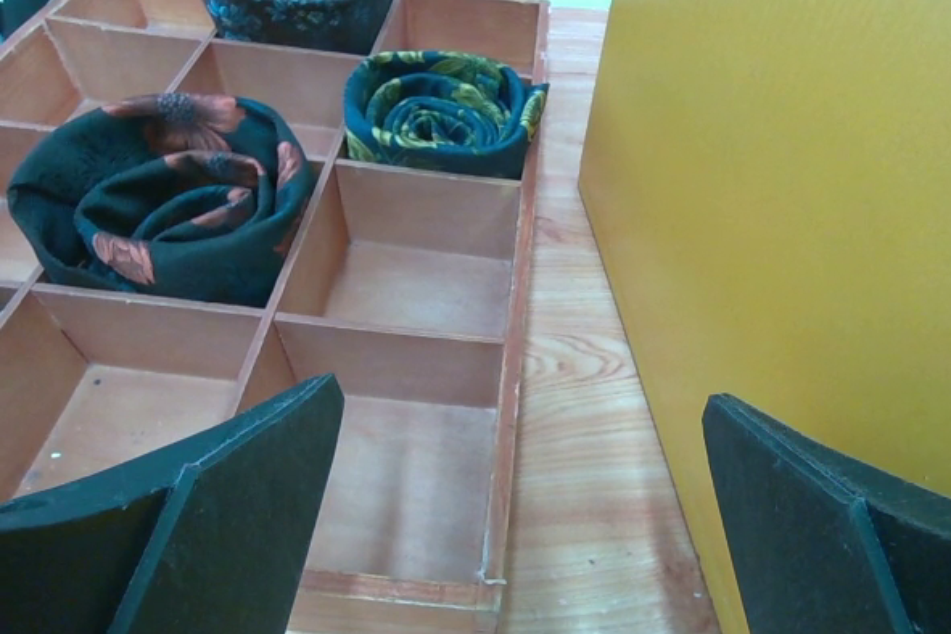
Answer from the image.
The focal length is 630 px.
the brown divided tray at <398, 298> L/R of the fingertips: left
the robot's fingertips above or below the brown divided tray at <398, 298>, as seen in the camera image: below
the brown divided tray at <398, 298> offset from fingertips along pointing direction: 11 centimetres
